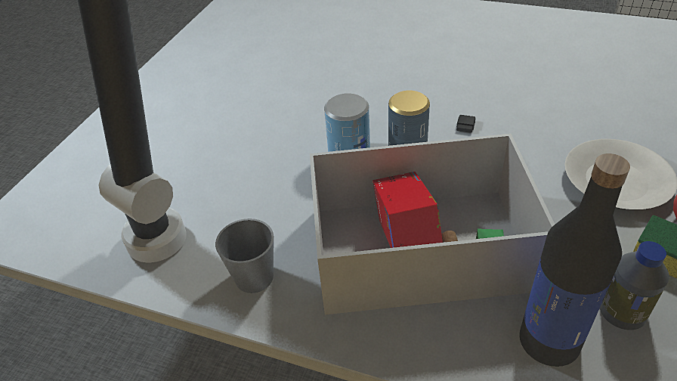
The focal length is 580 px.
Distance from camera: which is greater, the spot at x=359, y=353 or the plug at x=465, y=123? The plug at x=465, y=123.
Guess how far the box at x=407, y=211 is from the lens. 29.9 inches.
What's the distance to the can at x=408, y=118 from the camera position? 36.0 inches.
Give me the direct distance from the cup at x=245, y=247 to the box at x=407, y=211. 9.7 inches.
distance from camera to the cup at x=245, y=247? 33.2 inches.
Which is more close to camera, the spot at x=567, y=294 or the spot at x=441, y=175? The spot at x=567, y=294.
